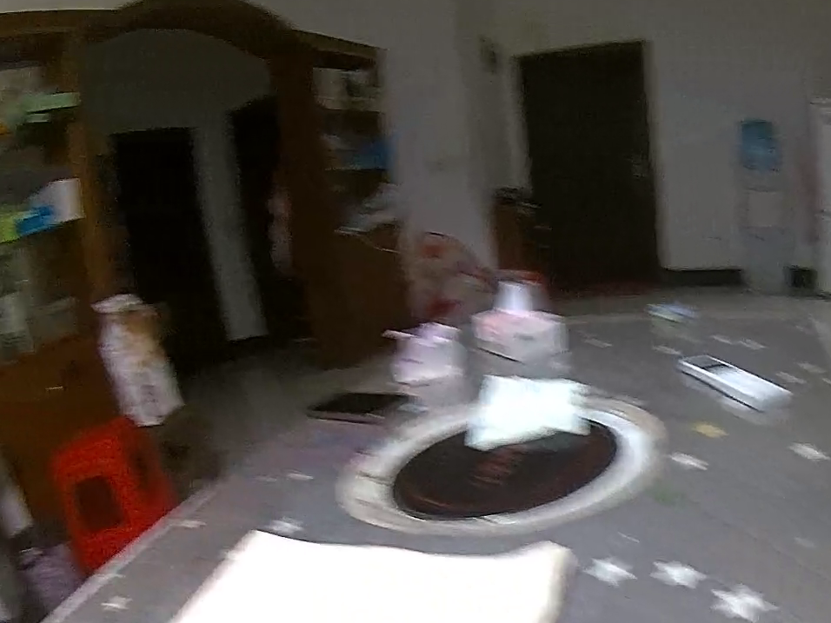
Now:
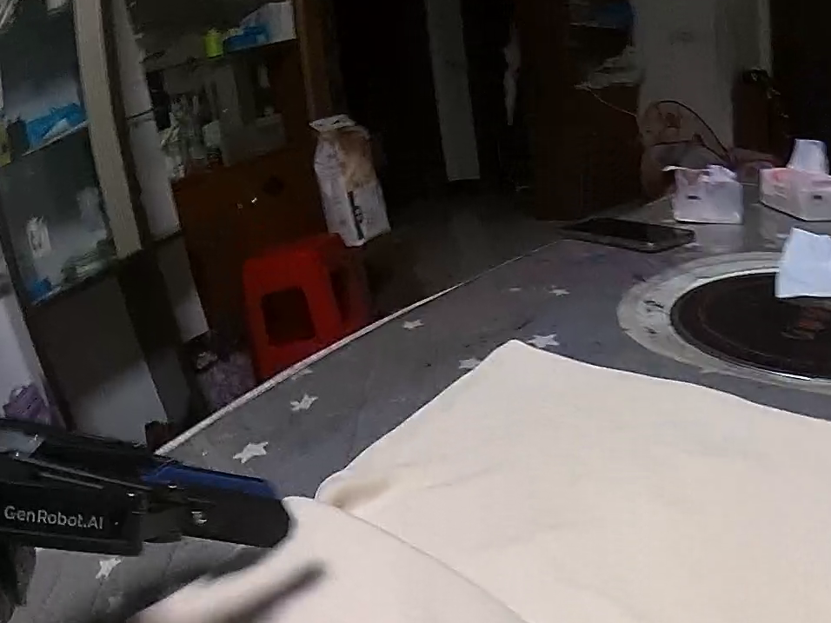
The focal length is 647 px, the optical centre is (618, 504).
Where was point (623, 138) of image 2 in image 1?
[392, 276]
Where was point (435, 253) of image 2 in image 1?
[228, 418]
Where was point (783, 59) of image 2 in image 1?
[539, 170]
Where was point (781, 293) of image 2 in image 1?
[475, 443]
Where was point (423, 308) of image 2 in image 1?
[197, 508]
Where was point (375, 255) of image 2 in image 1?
[170, 432]
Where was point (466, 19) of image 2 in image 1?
[238, 173]
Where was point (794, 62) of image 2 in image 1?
[548, 173]
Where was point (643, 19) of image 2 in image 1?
[401, 154]
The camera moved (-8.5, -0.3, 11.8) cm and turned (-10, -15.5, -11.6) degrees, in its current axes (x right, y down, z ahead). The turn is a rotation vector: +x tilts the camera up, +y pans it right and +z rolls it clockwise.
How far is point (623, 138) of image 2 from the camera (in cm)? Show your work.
In image 1: (392, 276)
Lens distortion: too large to triangulate
Depth by eye ≈ 369.6 cm
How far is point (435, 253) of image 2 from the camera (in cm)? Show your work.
In image 1: (228, 418)
Lens distortion: too large to triangulate
Depth by eye ≈ 331.7 cm
